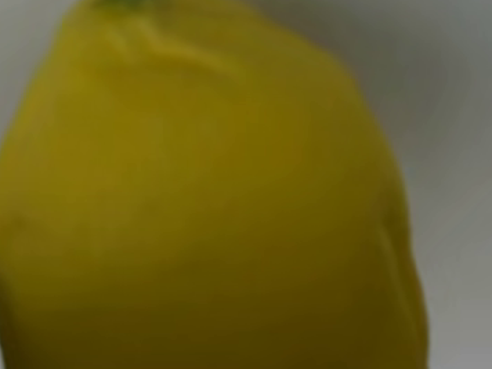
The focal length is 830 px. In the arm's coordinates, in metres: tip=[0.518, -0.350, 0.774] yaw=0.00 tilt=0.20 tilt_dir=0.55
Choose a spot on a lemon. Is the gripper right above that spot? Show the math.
Lemon: at (206, 194)
Going straight down, the gripper lands at: (270, 275)
Gap right in the image ≈ -0.010 m
Gap up in the image ≈ 0.019 m
Image right, in the arm's axes = (cos(yaw), sin(yaw)) = (cos(0.00), sin(0.00)) = (1.000, 0.000)
Image up, in the arm's axes = (-sin(yaw), cos(yaw)) = (0.000, 1.000)
Move = gap right · image right + gap up · image up = -0.010 · (1.000, 0.000) + 0.019 · (0.000, 1.000) = (-0.010, 0.019) m
Goal = tip + move = (0.518, -0.350) + (-0.010, 0.019) = (0.508, -0.331) m
Distance to move = √((-0.010)² + 0.019²) = 0.021 m
Lined up (within 0.02 m)? 0.021 ≥ 0.02, so no
